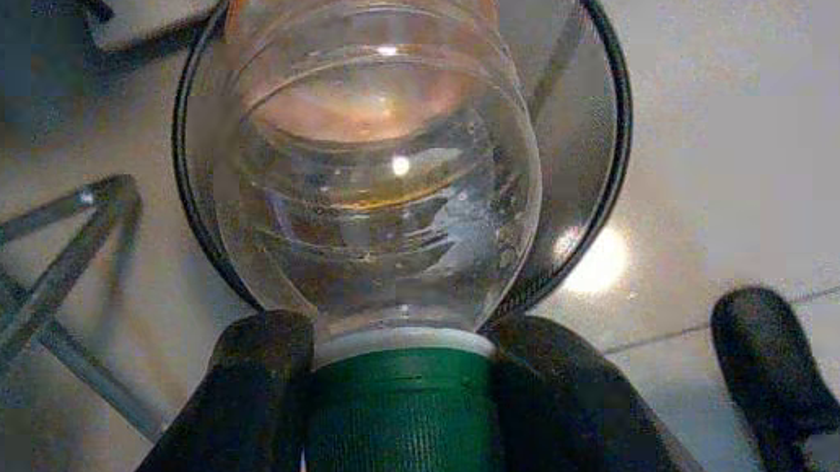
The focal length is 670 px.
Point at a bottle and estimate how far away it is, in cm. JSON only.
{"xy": [378, 181], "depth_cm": 11.3}
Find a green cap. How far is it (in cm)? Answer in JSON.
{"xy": [402, 432], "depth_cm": 8.0}
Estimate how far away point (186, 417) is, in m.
0.07
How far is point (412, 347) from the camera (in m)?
0.08
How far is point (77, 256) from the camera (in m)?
0.45
